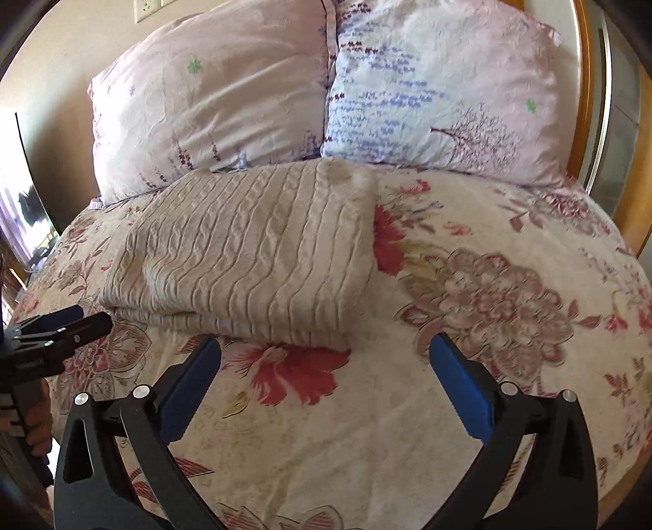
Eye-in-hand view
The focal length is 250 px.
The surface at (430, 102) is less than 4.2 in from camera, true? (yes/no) No.
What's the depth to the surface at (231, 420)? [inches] It's about 4.4 in away.
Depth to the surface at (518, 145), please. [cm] I'd say 23.7 cm.
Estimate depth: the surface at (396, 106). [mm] About 269 mm.
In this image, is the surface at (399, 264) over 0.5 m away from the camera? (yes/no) No.
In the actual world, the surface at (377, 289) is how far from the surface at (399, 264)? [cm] Around 3.4 cm.
